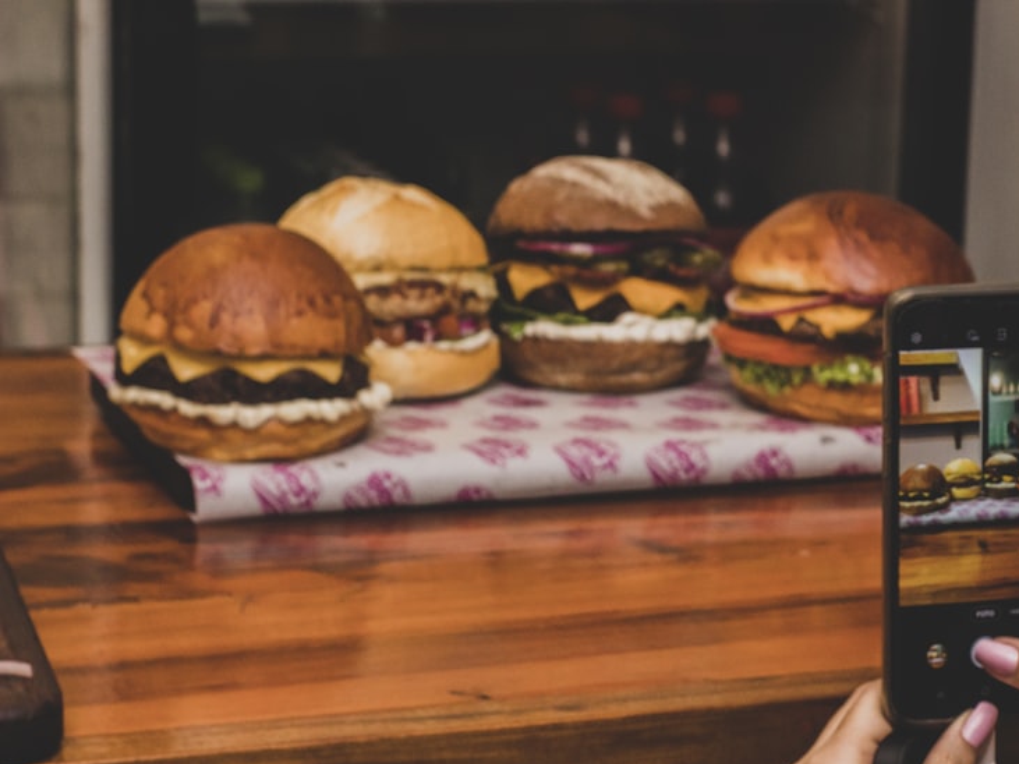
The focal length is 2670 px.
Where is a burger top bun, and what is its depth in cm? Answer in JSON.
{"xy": [848, 247], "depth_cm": 132.6}
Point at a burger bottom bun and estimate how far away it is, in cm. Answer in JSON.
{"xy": [244, 438], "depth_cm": 121.1}
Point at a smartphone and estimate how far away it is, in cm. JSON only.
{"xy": [975, 485], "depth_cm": 91.8}
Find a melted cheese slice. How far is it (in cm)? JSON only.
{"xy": [216, 361], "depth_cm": 121.9}
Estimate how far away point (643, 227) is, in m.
1.395
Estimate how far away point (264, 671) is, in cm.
101.4
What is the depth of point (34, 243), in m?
1.770
